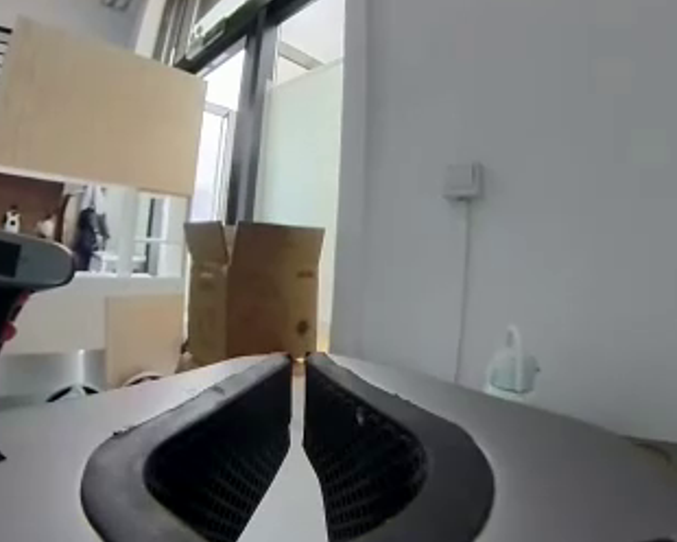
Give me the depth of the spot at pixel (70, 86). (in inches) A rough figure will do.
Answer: Around 38 in.
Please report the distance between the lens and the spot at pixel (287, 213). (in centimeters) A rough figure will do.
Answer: Approximately 162 cm.
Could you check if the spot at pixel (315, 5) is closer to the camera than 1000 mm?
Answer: No.
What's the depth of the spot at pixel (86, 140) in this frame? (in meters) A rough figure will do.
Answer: The depth is 1.07 m.
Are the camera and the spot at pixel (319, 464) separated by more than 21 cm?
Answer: No.
